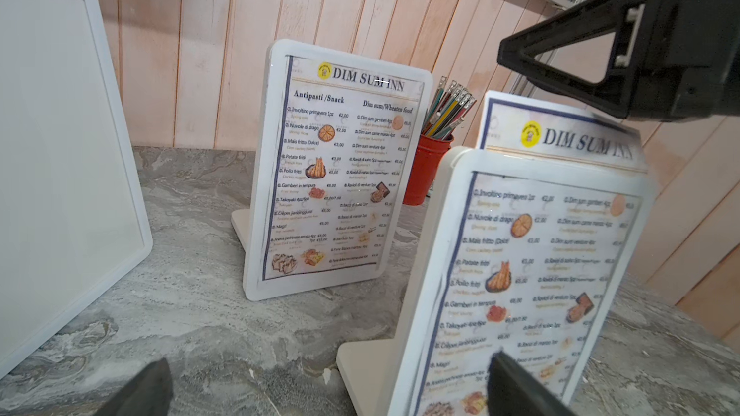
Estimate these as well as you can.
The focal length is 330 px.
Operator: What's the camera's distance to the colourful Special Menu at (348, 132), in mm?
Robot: 284
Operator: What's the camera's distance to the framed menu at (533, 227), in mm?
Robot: 186
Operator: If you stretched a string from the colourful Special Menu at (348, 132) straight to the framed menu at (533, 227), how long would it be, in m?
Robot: 0.152
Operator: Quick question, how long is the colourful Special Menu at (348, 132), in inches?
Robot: 7.3
